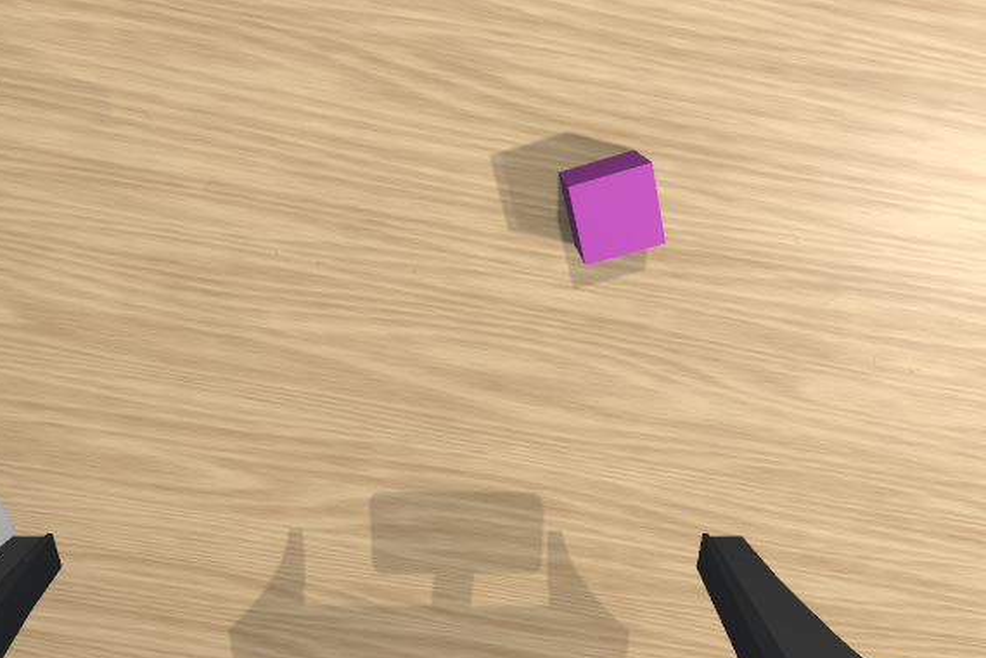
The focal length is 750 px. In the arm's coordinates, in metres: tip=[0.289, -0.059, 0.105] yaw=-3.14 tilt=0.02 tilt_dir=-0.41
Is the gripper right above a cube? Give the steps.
Cube: at (613, 206)
Spot straight below the gripper: (425, 233)
Offset right in the picture ≈ 0.061 m
Offset up in the picture ≈ 0.015 m
Picture right, in the arm's axes = (cos(yaw), sin(yaw)) = (cos(-3.14), sin(-3.14)) = (-1.000, -0.002)
Picture up, in the arm's axes = (-sin(yaw), cos(yaw)) = (0.002, -1.000)
Move = offset right × picture right + offset up × picture up = 0.061 × (-1.000, -0.002) + 0.015 × (0.002, -1.000) = (-0.061, -0.015) m
Goal = tip + move = (0.289, -0.059) + (-0.061, -0.015) = (0.228, -0.074) m
Distance to move = √((-0.061)² + (-0.015)²) = 0.063 m
Lined up (within 0.02 m)? 0.063 ≥ 0.02, so no
